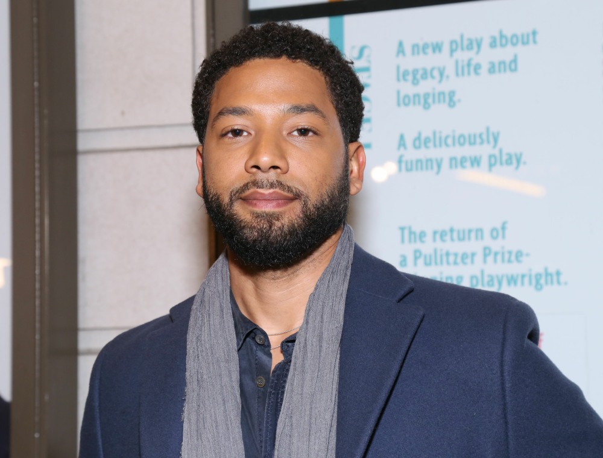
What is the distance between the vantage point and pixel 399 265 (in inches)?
121

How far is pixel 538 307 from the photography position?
2.93 metres

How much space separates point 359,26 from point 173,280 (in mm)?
1380

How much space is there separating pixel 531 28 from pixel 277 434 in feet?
6.52

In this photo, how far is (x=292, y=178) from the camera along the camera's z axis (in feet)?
6.95

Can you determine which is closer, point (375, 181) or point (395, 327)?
point (395, 327)

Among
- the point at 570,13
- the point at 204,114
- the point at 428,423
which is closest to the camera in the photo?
the point at 428,423

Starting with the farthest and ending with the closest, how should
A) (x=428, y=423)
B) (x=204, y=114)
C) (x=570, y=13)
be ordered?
(x=570, y=13) > (x=204, y=114) > (x=428, y=423)

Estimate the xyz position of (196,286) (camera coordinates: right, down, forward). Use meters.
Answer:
(-0.46, 0.25, 3.18)

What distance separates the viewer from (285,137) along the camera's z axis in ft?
7.11

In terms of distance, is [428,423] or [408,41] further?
[408,41]

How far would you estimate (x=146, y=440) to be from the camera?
215 centimetres

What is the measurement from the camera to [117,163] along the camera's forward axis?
3273 mm

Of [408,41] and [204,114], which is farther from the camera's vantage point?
[408,41]

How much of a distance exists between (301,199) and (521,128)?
128cm

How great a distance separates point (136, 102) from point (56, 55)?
0.38 metres

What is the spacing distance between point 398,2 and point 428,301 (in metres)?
1.52

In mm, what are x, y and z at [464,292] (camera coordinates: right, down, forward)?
(493, 192, 2195)

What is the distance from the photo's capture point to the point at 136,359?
2.43 m

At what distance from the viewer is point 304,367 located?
207cm

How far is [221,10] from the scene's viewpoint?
315cm

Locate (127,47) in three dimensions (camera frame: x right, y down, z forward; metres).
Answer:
(-0.79, -0.82, 3.29)

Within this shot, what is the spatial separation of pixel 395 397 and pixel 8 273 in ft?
6.12
